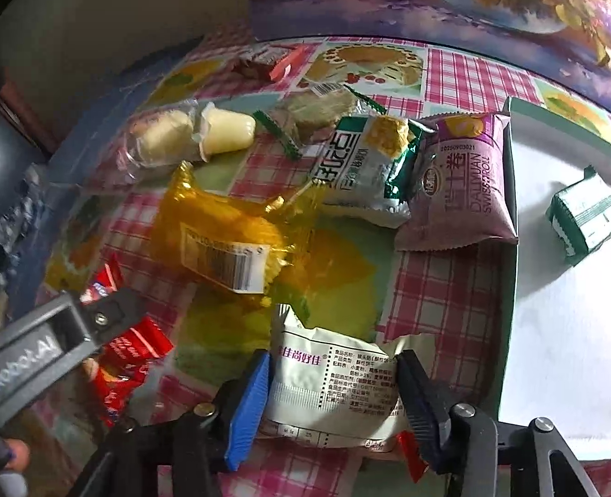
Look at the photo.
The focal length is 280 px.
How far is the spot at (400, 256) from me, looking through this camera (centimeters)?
14.8 cm from the camera.

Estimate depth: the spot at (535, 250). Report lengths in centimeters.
12.7 cm or so.

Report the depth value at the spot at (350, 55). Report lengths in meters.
I'd estimate 0.251 m.

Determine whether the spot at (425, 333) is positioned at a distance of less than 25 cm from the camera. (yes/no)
yes

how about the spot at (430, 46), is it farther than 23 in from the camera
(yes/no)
no

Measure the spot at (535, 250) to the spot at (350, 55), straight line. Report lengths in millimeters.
Around 258 mm, point to point.

